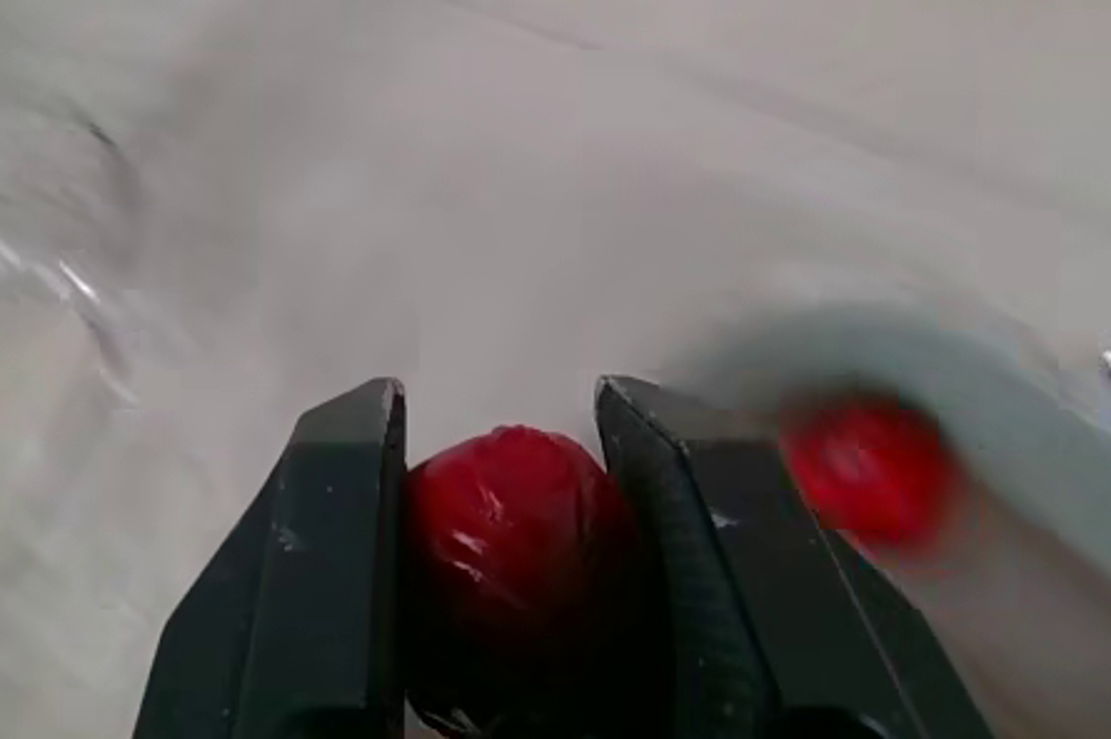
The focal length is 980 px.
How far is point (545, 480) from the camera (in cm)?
7.7
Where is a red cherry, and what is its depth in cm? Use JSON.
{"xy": [872, 460], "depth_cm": 17.5}
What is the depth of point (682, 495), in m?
0.072
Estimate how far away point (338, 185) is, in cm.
29.4
